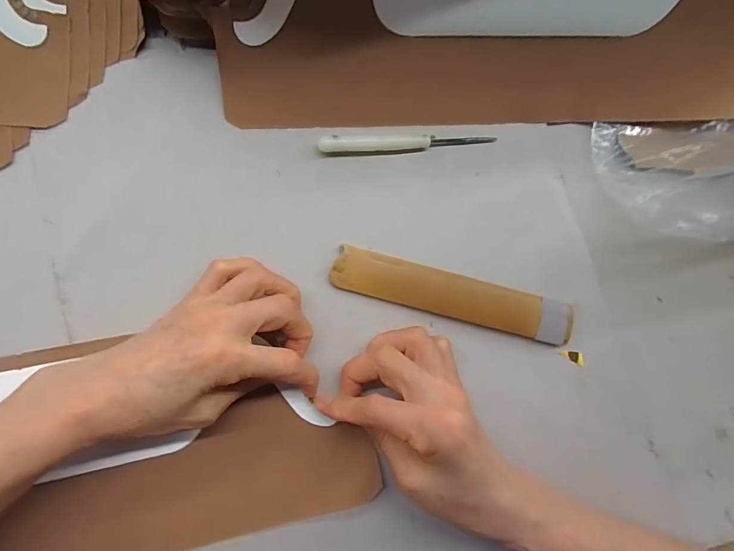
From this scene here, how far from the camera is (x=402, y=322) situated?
0.312 meters

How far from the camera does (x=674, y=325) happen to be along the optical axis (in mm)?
361

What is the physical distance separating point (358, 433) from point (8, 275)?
0.247 metres

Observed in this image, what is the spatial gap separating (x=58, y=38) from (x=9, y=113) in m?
0.059

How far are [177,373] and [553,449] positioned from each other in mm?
260

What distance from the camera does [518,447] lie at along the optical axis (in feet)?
1.043

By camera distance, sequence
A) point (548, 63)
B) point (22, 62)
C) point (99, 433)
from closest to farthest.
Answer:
point (99, 433)
point (22, 62)
point (548, 63)

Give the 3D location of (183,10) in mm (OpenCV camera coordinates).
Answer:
(-115, -166, 262)

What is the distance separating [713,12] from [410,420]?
0.356 metres

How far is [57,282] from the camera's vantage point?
0.256 metres

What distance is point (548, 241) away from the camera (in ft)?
1.120

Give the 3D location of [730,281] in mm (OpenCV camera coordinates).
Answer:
(280, 5, 375)

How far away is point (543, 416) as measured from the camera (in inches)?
12.82

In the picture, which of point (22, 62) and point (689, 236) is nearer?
point (22, 62)

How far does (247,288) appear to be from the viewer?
0.257 m

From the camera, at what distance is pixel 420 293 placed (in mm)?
312

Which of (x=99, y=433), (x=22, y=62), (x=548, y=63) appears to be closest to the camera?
(x=99, y=433)

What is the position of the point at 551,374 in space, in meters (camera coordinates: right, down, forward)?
(0.130, 0.071, 0.330)

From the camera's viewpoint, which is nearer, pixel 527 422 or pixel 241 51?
pixel 241 51

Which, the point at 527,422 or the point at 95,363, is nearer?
the point at 95,363

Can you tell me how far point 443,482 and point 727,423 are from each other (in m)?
0.253

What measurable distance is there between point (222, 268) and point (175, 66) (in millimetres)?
147

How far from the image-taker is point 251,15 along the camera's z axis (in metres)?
0.269
